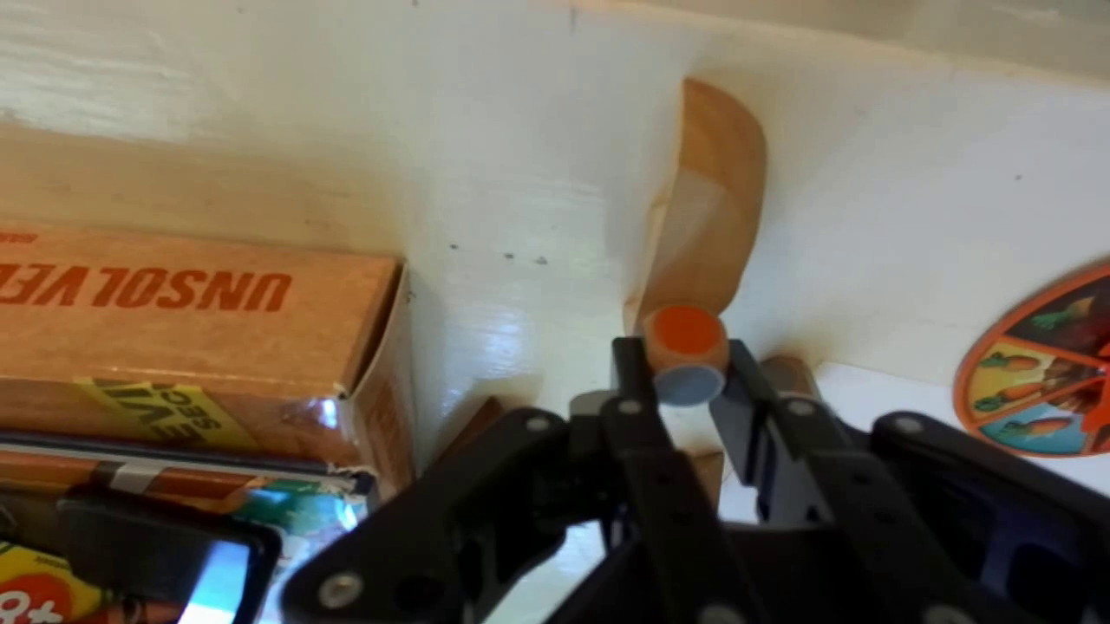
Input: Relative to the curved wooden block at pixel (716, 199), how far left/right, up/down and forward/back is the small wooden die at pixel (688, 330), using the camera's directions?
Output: left 0.004 metres, down 0.029 metres, forward 0.012 metres
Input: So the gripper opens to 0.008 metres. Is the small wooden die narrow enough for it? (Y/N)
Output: N
